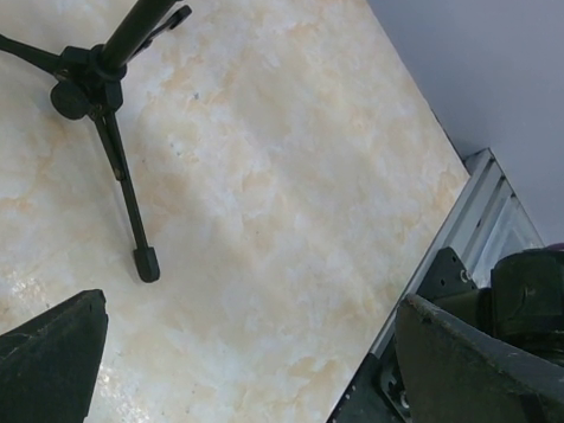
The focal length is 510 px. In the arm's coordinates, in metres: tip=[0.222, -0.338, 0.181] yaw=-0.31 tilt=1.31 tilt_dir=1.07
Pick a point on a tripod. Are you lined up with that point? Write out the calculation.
Tripod: at (88, 69)
Where the gripper would land if lowered straight down: (57, 369)
Error right in the image ≈ -0.022 m, ignoring height (the point only appears right of the landing spot because of the viewpoint)
Error up in the image ≈ 0.157 m
Image right, in the arm's axes = (cos(yaw), sin(yaw)) = (cos(-0.31), sin(-0.31)) = (0.952, -0.305)
Image up, in the arm's axes = (-sin(yaw), cos(yaw)) = (0.305, 0.952)
Move = error right × image right + error up × image up = -0.022 × (0.952, -0.305) + 0.157 × (0.305, 0.952) = (0.027, 0.156) m
Goal = tip + move = (0.222, -0.338) + (0.027, 0.156) = (0.249, -0.182) m
Distance to move = √(0.027² + 0.156²) = 0.158 m
Lined up (within 0.02 m)? 0.158 ≥ 0.02, so no
